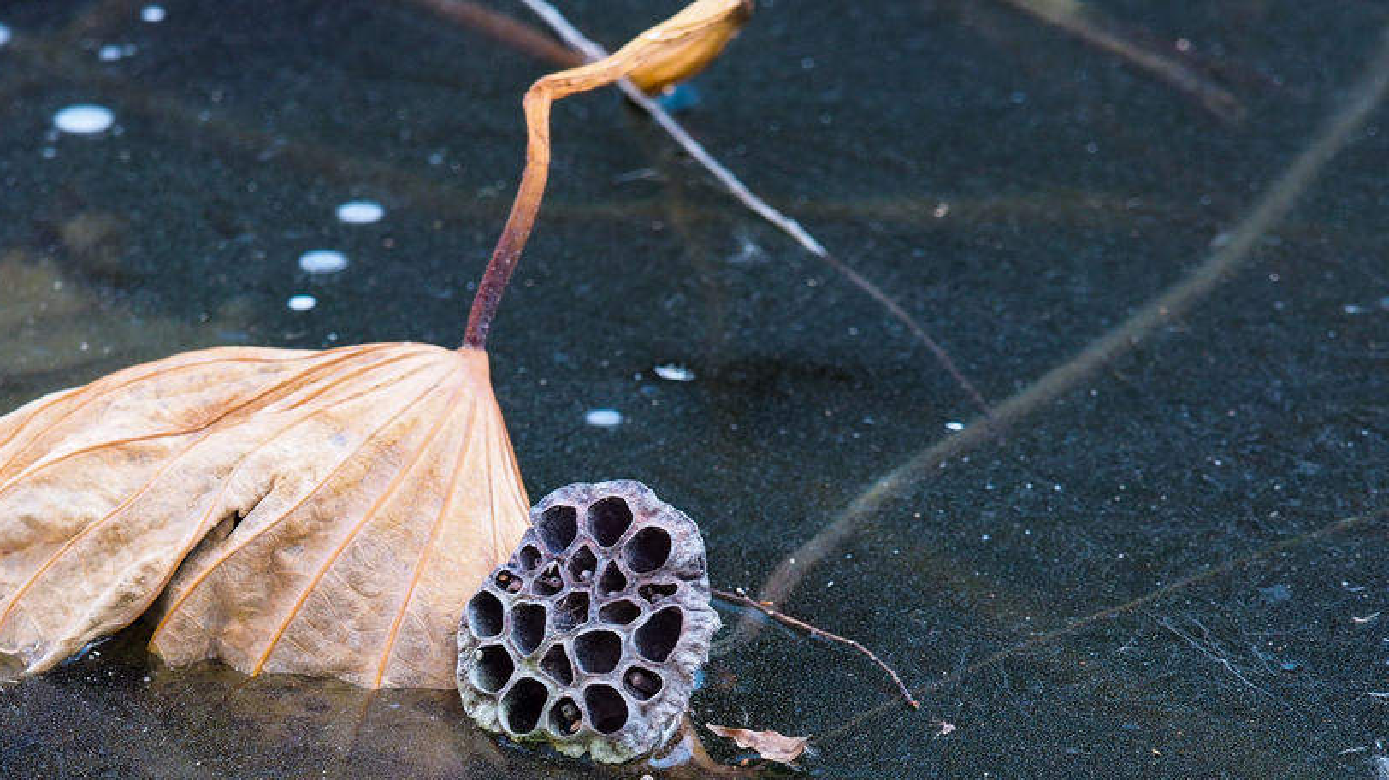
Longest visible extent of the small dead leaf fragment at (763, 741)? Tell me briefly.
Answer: It's 3.6 centimetres long.
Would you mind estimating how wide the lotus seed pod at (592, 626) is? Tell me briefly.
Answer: roughly 9.2 centimetres
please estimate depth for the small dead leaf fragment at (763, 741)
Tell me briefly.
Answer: Looks like 87.5 centimetres.
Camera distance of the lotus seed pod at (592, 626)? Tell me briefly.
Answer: Depth: 86.0 centimetres.
